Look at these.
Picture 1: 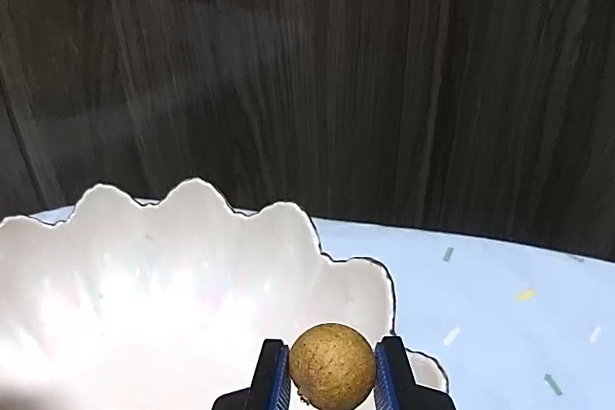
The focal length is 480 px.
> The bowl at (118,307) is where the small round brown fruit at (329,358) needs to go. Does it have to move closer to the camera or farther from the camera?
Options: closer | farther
farther
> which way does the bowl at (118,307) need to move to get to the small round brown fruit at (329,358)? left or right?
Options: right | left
right
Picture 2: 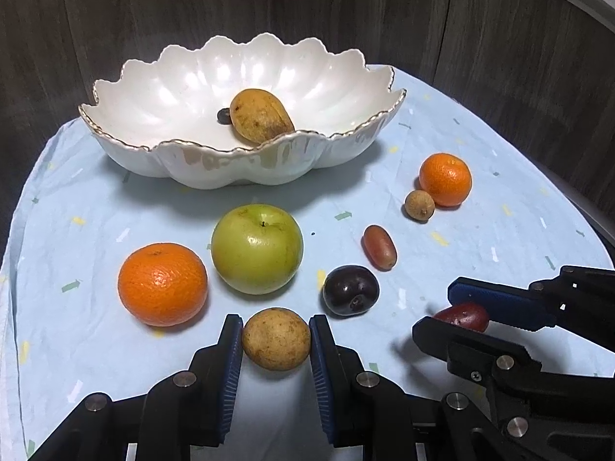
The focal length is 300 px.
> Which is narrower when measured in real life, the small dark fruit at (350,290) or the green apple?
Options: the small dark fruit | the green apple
the small dark fruit
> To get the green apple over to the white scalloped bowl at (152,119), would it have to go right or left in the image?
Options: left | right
left
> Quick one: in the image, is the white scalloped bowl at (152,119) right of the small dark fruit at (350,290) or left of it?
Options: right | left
left
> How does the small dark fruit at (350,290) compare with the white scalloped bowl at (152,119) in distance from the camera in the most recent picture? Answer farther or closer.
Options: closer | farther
closer
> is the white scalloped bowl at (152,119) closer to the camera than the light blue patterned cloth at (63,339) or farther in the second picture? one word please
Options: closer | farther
farther
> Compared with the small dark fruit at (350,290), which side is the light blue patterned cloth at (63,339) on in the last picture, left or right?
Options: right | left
left
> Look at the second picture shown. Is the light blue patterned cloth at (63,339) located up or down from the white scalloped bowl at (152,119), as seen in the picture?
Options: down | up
down
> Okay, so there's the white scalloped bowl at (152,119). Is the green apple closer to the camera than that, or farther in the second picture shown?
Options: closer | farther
closer
